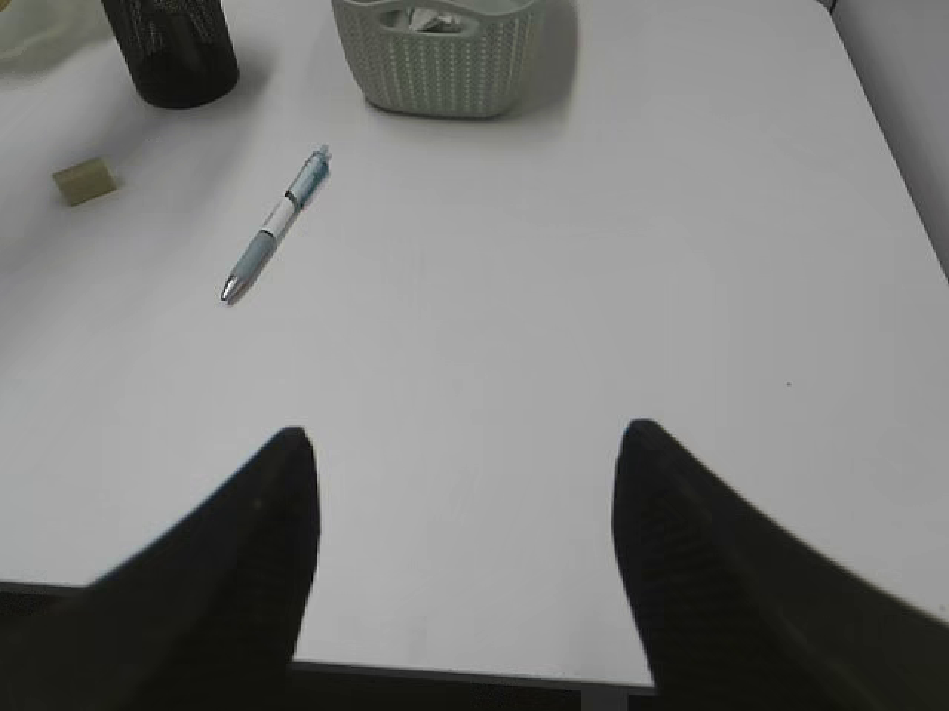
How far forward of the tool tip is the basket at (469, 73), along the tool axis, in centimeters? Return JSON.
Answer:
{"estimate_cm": 42.7}
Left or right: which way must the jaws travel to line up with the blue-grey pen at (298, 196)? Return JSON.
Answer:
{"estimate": "left"}
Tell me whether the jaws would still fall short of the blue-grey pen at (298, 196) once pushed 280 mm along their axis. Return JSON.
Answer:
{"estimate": true}
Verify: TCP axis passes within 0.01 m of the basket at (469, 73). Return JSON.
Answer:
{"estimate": false}
